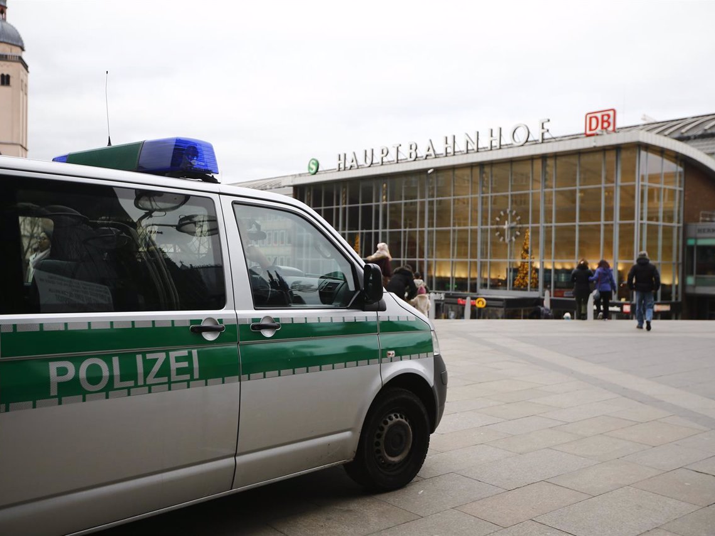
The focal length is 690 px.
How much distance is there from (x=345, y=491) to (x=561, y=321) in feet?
48.2

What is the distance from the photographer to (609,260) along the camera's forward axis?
31.7 metres

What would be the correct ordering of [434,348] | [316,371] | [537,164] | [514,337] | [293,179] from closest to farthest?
[316,371], [434,348], [514,337], [537,164], [293,179]

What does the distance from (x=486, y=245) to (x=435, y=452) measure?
32.5 meters

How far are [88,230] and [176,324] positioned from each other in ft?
2.00

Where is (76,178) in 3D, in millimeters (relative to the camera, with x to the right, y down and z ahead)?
(-1309, -417, 3228)

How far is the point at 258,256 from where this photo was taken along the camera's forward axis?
3.96 meters

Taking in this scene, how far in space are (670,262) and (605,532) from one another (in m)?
31.4

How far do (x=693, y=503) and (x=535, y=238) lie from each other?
31.5 meters

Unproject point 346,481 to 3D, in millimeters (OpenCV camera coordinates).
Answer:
(-76, 1518, 4914)

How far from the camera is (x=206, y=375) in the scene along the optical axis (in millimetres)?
3507

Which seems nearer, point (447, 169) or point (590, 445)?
point (590, 445)

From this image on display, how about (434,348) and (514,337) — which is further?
(514,337)

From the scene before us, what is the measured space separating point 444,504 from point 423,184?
1447 inches

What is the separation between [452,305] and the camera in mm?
36909

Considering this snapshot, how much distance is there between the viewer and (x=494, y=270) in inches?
1449

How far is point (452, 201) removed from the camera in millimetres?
38971

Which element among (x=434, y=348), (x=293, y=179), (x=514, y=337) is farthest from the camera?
(x=293, y=179)

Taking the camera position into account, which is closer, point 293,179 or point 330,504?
point 330,504

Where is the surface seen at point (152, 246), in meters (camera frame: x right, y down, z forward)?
(-1.03, -0.11, 3.47)

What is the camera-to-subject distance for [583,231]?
33099 mm

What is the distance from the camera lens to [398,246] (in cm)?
4191

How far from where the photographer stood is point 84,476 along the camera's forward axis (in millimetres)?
3089
